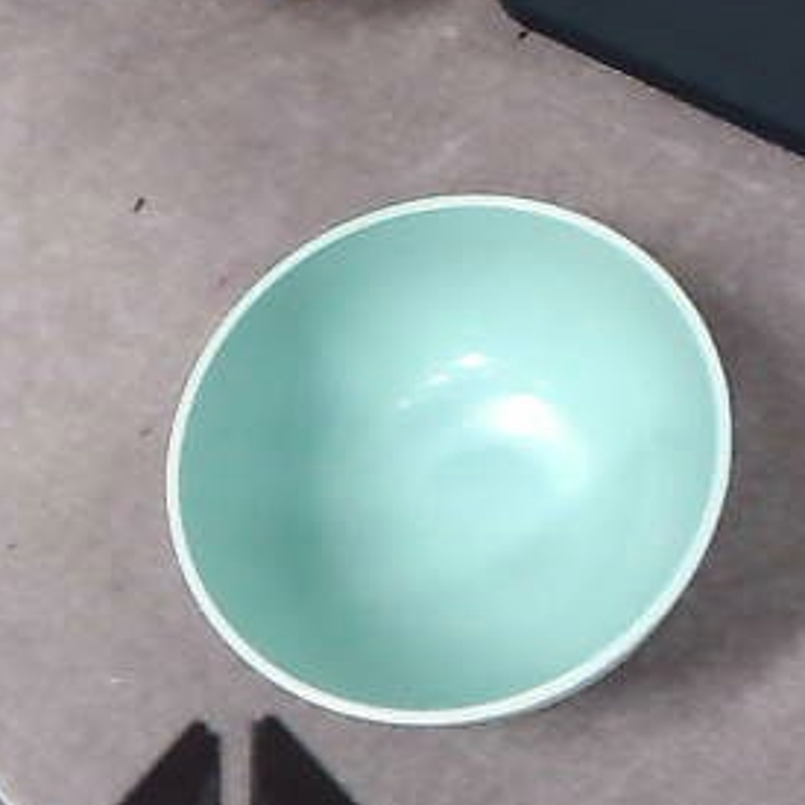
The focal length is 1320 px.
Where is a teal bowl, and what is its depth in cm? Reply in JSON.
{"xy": [449, 458], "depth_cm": 32.7}
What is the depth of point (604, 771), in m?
0.295
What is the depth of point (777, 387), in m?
0.314
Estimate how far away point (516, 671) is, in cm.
27.4
